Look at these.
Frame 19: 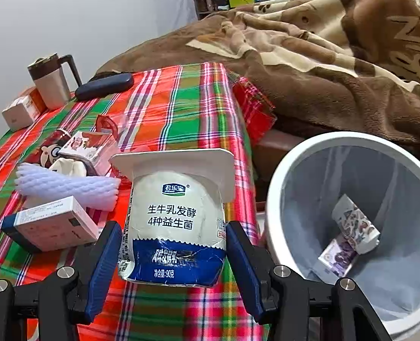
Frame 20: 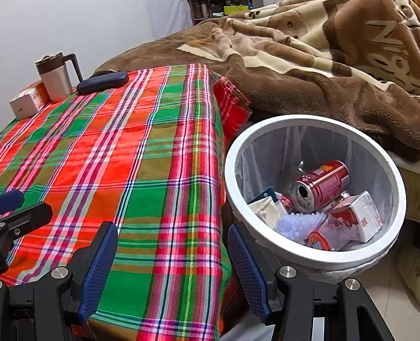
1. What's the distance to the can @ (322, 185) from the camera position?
Approx. 285 mm.
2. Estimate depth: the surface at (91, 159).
Approx. 324 mm.
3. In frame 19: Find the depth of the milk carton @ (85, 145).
Approx. 278 mm.
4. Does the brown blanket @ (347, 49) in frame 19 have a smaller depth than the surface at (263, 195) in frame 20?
No.
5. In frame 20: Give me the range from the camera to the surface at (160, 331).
Approx. 149 mm.
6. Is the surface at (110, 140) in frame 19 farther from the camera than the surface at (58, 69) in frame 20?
No.
